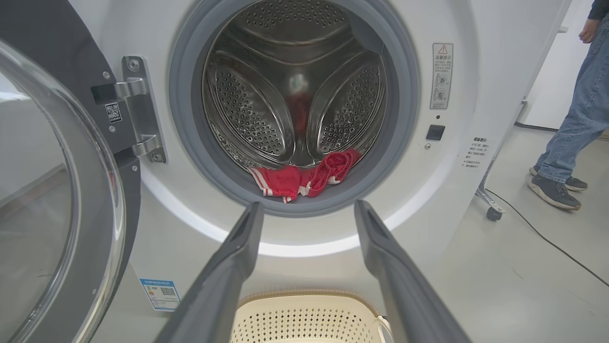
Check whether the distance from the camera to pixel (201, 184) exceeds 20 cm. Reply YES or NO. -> YES.
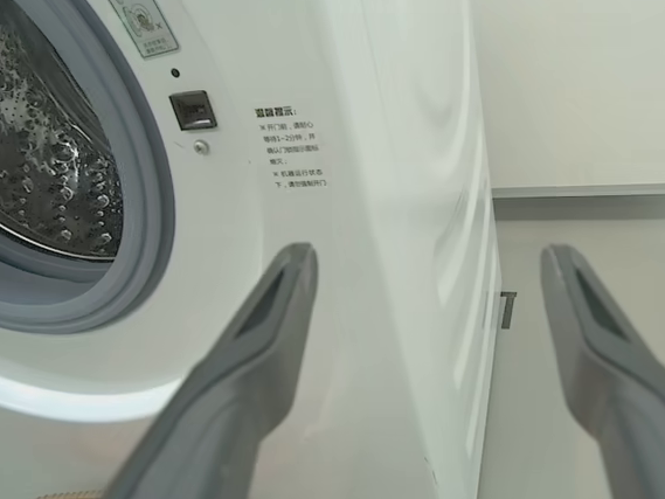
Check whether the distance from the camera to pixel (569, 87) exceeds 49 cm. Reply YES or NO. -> YES.
